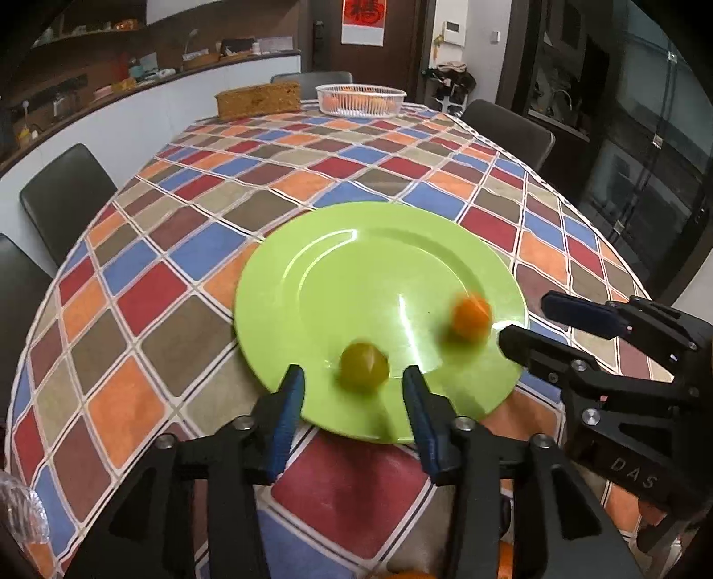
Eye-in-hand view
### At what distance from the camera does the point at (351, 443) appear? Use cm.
14.0 cm.

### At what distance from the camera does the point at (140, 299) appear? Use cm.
19.7 cm.

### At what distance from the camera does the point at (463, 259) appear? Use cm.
22.4 cm.

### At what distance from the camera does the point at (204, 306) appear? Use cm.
19.5 cm.

